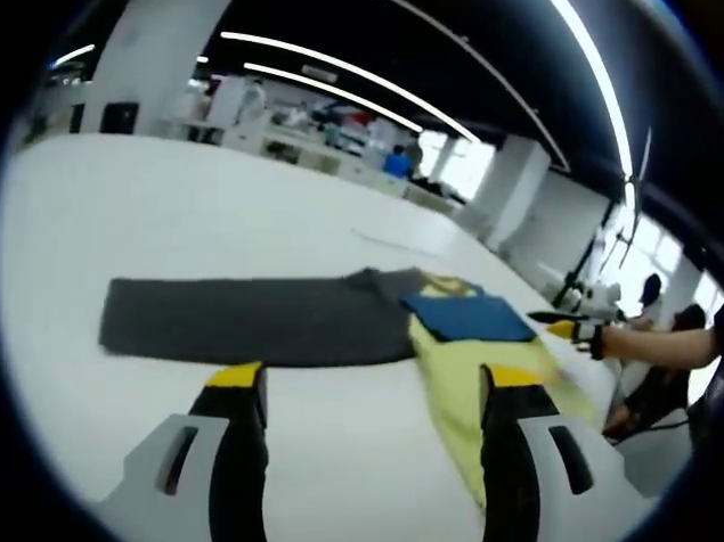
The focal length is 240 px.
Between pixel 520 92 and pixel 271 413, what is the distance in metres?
3.84

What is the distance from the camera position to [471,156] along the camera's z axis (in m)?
4.72

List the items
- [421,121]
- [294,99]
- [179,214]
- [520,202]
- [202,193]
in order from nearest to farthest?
[179,214] → [202,193] → [520,202] → [294,99] → [421,121]

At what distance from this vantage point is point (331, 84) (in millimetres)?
4551

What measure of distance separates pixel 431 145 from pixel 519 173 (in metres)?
2.90

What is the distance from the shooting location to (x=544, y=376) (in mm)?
287

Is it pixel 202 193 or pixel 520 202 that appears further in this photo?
pixel 520 202

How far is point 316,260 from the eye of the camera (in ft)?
1.12

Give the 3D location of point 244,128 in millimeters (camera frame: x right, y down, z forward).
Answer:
(-1062, -1259, 1696)

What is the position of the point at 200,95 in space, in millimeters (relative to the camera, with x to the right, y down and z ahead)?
(-1474, -1546, 1350)

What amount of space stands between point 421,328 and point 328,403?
16.3cm

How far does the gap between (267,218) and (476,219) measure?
2.60 m

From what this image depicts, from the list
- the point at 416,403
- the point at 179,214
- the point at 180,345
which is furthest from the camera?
the point at 179,214

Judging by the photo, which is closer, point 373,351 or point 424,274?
point 373,351

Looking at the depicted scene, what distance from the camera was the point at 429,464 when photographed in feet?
0.45

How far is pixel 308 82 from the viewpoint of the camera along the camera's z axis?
4.41 m

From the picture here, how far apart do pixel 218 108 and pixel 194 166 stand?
5.682 ft

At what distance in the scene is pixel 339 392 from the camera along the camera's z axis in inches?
6.94

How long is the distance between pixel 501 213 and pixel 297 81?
5411mm

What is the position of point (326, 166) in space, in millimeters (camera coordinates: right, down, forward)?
(-421, -1215, 2630)

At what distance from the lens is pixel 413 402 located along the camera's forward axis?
0.624 ft

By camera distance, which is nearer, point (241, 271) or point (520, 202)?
point (241, 271)

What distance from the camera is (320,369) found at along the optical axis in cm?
19.0
